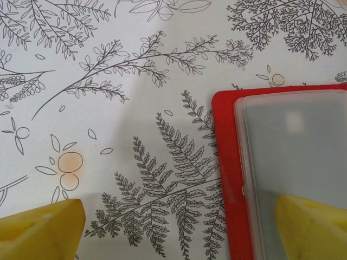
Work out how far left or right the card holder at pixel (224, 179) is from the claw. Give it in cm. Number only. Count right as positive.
+2.4
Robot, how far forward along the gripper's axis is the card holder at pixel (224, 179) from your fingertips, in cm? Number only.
1.9
